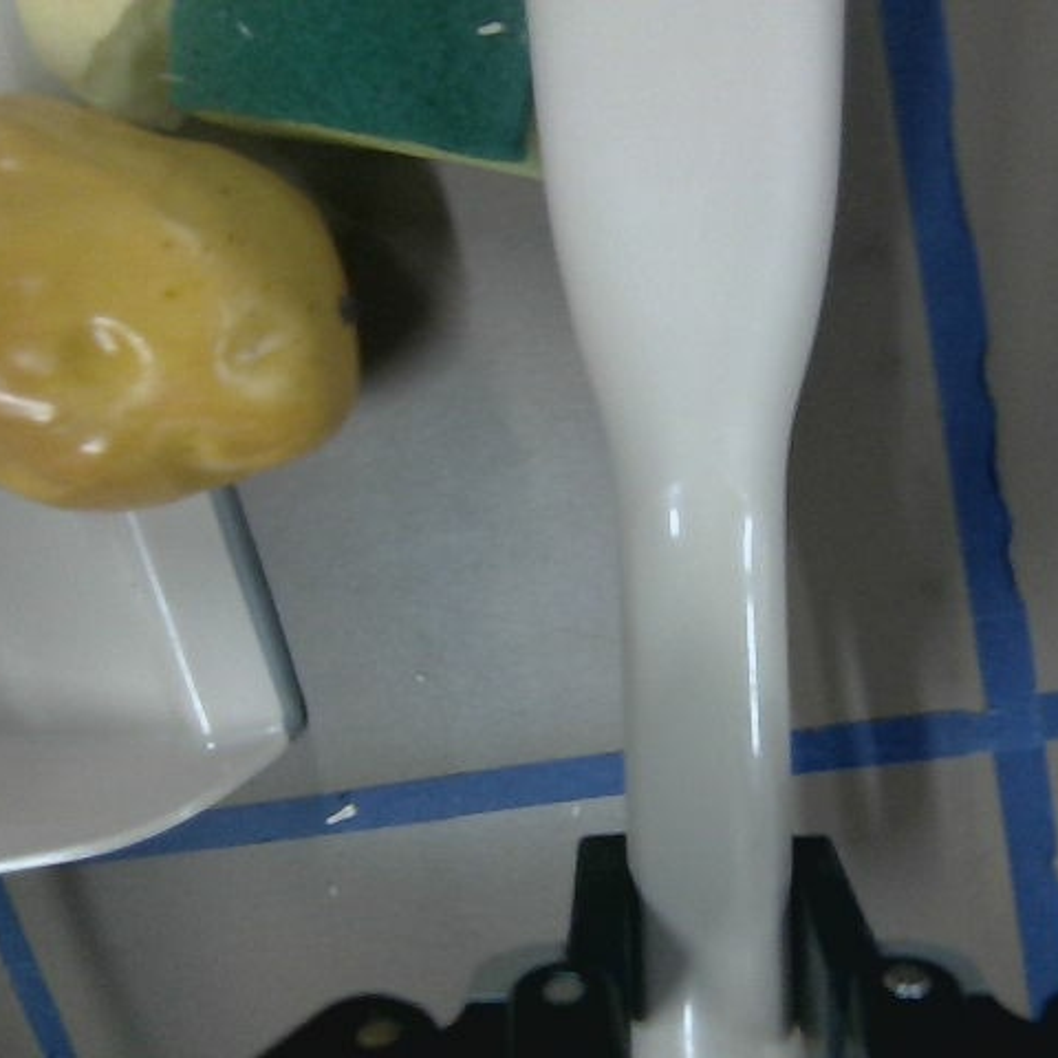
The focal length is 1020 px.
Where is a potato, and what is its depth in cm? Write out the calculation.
Position in the image: (135, 336)
Edges: (137, 128), (137, 505)
Size in the image = 505 - 128 = 377 px
Real size ≈ 6.1 cm
Depth = focal length * real size / size in the image = 1020 * 6.1 / 377 = 16.5 cm
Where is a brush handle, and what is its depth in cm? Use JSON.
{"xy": [691, 111], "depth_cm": 12.4}
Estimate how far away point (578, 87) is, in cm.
12.5
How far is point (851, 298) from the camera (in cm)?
18.0
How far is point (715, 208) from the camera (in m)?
0.126
